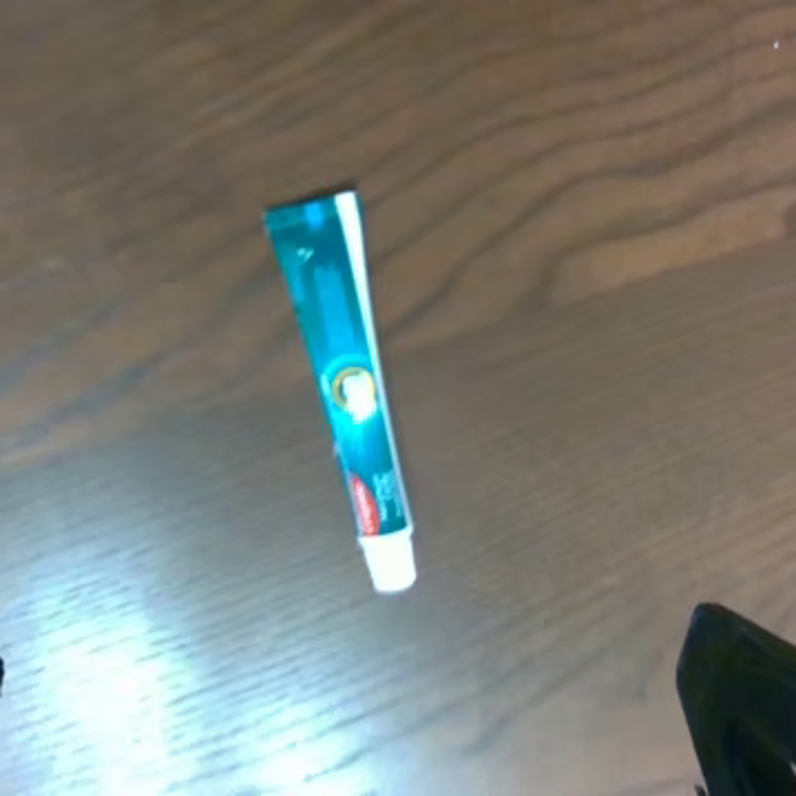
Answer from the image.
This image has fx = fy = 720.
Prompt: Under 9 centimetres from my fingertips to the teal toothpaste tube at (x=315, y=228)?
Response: nope

